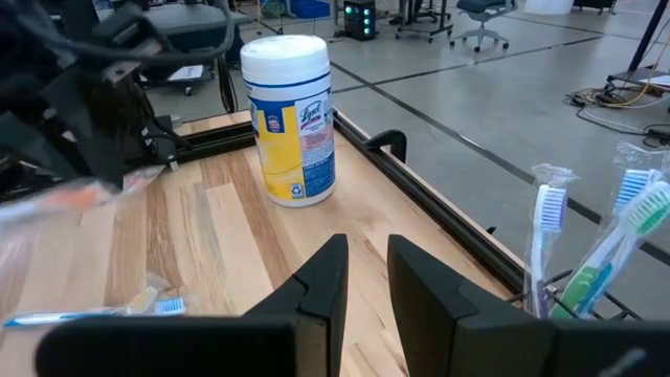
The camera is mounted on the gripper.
> How much more distant from the viewpoint is the spot at pixel 478,152 than the spot at pixel 280,282? In m, please. A rough figure will do. Number only.
1.8
> Which has the larger distance to the camera, the white wipes tub at 288,120 or the spot at pixel 608,25?
spot at pixel 608,25
> What's the camera depth reading for the spot at pixel 172,110? In m, please. A rough figure will do. Number only.
3.0
> which is nearer, the spot at pixel 616,108 or the spot at pixel 654,213
spot at pixel 654,213
> Along the viewing direction, how far away is the spot at pixel 606,142? In m, please. A rough figure will do. Number only.
2.2
